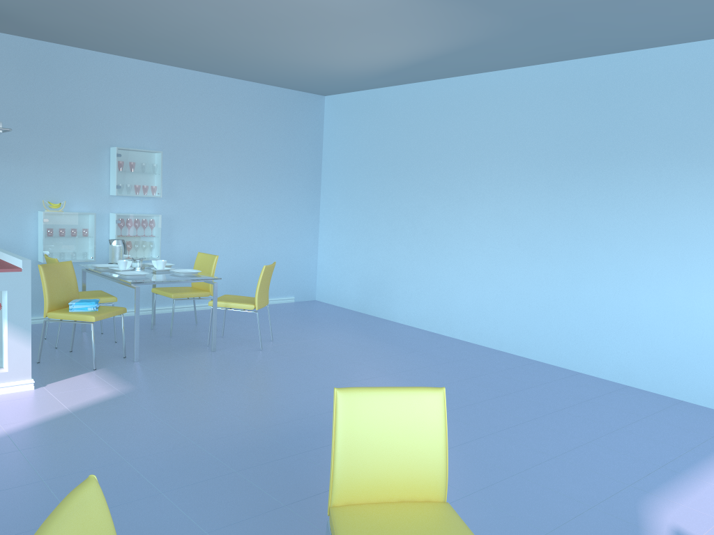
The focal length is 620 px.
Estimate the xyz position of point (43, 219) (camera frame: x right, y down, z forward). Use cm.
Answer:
(-274, -42, 540)

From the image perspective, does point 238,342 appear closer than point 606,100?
No

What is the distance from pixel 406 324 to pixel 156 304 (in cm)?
259

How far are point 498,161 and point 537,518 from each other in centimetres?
361

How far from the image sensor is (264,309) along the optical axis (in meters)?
6.90

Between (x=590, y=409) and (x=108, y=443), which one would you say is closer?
(x=108, y=443)

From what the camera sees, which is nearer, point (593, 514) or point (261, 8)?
point (593, 514)

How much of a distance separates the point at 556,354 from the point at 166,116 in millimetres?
4340

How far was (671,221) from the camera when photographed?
4363 millimetres

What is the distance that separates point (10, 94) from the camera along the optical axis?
207 inches

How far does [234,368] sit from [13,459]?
1801 mm

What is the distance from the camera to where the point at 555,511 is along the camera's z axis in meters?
2.60

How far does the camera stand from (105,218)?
233 inches

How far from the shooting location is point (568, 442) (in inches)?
133

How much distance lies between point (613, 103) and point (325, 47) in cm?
233

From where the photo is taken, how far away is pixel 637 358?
452 cm

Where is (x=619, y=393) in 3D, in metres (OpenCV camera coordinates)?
(1.86, 0.89, 4.38)

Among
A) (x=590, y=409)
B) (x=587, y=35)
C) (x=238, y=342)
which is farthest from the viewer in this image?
(x=238, y=342)

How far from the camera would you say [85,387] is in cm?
389

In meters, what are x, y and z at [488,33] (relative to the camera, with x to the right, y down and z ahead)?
(0.94, -1.68, 4.44)

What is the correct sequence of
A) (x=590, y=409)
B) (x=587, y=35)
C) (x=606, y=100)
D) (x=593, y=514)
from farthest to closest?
(x=606, y=100), (x=587, y=35), (x=590, y=409), (x=593, y=514)

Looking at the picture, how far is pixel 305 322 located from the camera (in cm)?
632

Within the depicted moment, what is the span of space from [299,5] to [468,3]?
1.09 m
